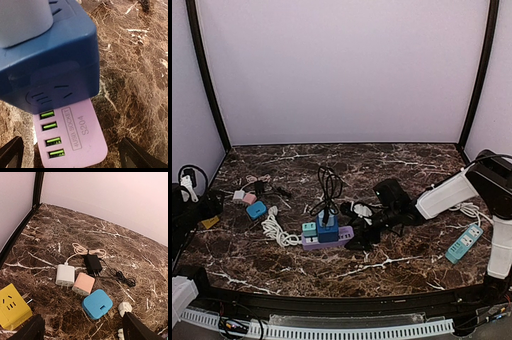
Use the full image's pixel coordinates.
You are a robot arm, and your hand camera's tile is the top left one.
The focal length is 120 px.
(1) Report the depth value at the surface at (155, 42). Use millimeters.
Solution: 157 millimeters from the camera.
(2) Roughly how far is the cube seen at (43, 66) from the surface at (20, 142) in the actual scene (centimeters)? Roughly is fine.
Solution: Approximately 8 centimeters.
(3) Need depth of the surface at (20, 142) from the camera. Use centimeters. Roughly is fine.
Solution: Roughly 8 centimeters from the viewpoint.
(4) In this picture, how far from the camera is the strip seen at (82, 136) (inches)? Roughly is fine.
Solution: Close to 3 inches.
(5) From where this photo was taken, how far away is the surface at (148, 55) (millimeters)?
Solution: I'd estimate 146 millimeters.
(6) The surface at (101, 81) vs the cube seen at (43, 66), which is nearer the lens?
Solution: Going with the cube seen at (43, 66).
